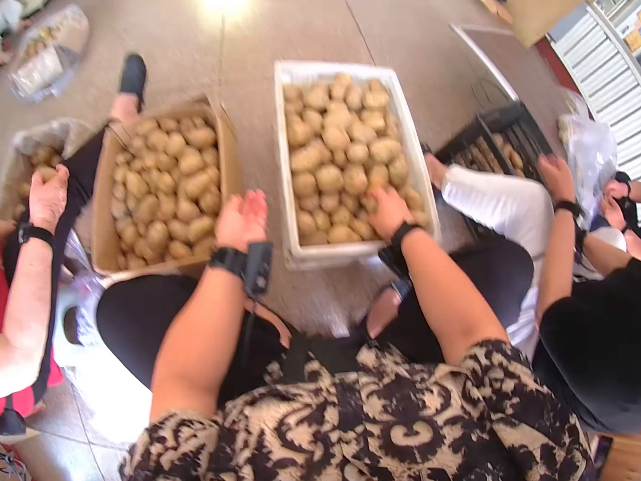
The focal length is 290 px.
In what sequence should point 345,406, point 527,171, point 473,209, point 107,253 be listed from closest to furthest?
1. point 345,406
2. point 107,253
3. point 473,209
4. point 527,171

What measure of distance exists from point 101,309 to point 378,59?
4.111 ft

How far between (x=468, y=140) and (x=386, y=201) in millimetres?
462

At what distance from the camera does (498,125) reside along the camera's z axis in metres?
0.889

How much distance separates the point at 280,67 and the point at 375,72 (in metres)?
0.244

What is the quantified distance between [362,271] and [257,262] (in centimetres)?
47.5

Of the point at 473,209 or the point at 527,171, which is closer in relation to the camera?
the point at 473,209

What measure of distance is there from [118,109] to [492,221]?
1086 millimetres

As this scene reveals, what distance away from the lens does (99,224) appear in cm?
52.4

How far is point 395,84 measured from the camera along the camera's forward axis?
0.639 m

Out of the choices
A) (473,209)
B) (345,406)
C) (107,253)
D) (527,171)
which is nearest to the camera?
(345,406)

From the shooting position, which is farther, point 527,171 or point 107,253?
point 527,171

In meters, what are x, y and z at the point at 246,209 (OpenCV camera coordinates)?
(-0.137, -0.056, 0.510)

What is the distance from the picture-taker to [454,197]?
2.352 ft

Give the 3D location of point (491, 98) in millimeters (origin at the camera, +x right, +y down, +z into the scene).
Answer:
(844, -686, 1075)

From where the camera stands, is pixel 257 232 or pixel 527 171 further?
pixel 527 171

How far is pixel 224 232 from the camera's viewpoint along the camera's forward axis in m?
0.419

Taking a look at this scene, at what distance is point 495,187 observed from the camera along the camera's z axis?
0.556m

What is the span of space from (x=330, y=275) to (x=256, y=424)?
0.591 meters

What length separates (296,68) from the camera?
626 millimetres

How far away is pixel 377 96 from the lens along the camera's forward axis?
0.630 m

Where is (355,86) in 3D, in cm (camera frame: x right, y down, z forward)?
(9.4, -39.2, 64.8)

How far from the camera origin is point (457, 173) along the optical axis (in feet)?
2.283
